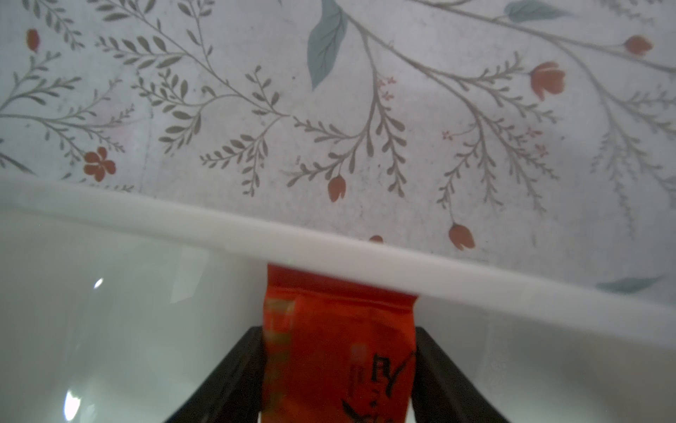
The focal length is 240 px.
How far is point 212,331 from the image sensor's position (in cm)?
10.1

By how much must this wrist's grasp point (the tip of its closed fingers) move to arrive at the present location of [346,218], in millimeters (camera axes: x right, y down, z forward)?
(4, -46, 9)

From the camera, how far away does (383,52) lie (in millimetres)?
107

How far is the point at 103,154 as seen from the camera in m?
0.108

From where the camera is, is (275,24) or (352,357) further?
(275,24)

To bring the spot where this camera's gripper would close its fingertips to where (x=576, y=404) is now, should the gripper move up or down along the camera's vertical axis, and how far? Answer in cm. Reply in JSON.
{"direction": "down", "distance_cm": 2.4}

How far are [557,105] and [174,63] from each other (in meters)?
0.174

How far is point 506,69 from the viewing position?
105mm

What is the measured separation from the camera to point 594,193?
102mm

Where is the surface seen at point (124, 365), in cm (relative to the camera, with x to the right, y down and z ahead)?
(-9.0, 6.2, 10.0)

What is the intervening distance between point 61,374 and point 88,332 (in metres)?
0.017

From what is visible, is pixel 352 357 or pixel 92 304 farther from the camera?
pixel 92 304

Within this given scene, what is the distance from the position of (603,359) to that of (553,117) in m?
0.097

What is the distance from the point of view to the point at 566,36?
10.5cm

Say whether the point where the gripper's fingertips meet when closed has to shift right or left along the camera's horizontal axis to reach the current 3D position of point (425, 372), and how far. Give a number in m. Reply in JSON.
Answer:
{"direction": "right", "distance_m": 0.029}

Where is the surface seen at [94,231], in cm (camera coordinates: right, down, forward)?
(-10.9, 1.0, 10.6)

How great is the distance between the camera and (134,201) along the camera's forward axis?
107mm

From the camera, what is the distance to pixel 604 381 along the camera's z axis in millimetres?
97

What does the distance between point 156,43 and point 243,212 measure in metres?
0.084

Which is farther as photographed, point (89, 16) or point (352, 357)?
point (89, 16)

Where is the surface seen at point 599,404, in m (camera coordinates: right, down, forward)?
(0.108, 0.075, 0.096)

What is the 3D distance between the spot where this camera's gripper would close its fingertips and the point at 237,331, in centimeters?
4.3

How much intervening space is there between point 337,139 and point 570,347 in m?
0.127

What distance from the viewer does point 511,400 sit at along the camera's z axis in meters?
0.096

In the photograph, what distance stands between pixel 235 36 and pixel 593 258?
0.183m
